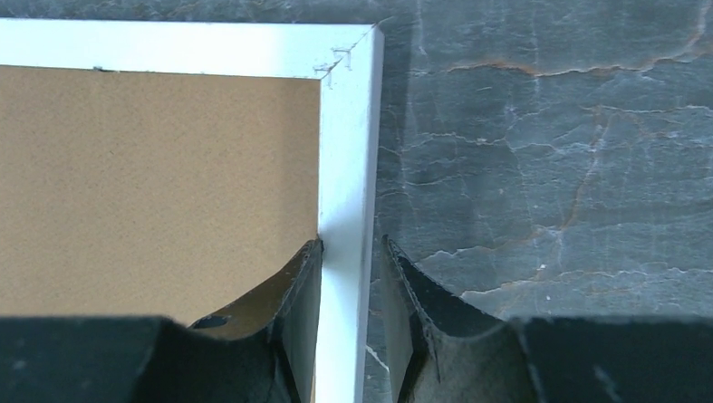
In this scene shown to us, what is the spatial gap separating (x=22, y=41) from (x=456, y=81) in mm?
180

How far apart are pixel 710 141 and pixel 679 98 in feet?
0.064

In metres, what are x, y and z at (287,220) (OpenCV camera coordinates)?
(-0.029, 0.008, 0.167)

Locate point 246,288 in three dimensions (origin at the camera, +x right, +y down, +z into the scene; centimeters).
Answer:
(-5.0, 4.0, 17.7)

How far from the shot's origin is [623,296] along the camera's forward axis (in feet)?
0.521

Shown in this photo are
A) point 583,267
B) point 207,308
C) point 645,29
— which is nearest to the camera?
point 645,29

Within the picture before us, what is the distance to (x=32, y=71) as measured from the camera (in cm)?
16.8

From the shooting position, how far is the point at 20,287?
0.658 feet

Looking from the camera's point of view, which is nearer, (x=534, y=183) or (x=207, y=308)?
(x=534, y=183)

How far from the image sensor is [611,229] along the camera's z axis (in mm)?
153

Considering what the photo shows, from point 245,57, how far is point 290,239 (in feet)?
0.247

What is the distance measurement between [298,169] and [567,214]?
10.9 cm

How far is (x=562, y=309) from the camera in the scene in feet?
0.542

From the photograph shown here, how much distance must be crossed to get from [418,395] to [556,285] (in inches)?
4.73

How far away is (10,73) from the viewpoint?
17.0 cm

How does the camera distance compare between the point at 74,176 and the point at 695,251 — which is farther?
the point at 74,176

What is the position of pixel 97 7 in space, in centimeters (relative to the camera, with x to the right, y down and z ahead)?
(-11.4, -8.5, 17.0)

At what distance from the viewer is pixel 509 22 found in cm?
14.1

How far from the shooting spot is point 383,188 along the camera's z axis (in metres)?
0.167

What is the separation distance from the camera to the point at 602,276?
159 mm

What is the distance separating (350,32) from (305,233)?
8.2 cm

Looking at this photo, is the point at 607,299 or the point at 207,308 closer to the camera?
the point at 607,299

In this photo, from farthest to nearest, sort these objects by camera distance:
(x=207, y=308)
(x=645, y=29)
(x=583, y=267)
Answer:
(x=207, y=308) > (x=583, y=267) > (x=645, y=29)
